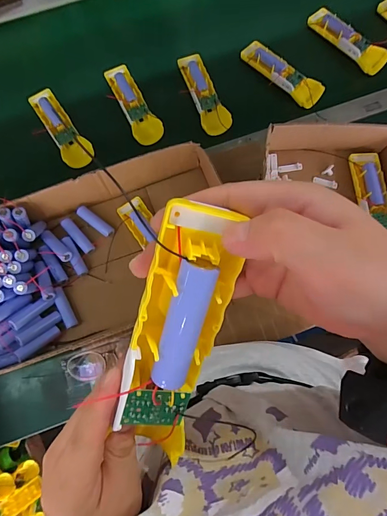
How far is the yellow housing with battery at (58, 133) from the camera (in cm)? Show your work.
Opposite edges: (41, 91), (85, 167)
True span ~ 15.4 cm
Apparent span = sqrt((85 - 41)**2 + (167 - 91)**2) = 88 px
Focal length ~ 340 px
Distance = focal length * true span / apparent span = 340 * 15.4 / 88 = 59.5 cm
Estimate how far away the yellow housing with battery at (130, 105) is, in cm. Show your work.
Opposite edges: (117, 66), (154, 144)
True span ~ 15.2 cm
Apparent span = sqrt((154 - 117)**2 + (144 - 66)**2) = 86 px
Distance = focal length * true span / apparent span = 340 * 15.2 / 86 = 60.1 cm
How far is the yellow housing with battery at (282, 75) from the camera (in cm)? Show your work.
Opposite edges: (248, 45), (318, 101)
True span ~ 16.3 cm
Apparent span = sqrt((318 - 248)**2 + (101 - 45)**2) = 90 px
Distance = focal length * true span / apparent span = 340 * 16.3 / 90 = 61.6 cm
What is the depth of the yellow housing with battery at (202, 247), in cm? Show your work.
Opposite edges: (234, 211), (169, 461)
True span ~ 13.0 cm
Apparent span = sqrt((234 - 169)**2 + (461 - 211)**2) = 258 px
Distance = focal length * true span / apparent span = 340 * 13.0 / 258 = 17.1 cm
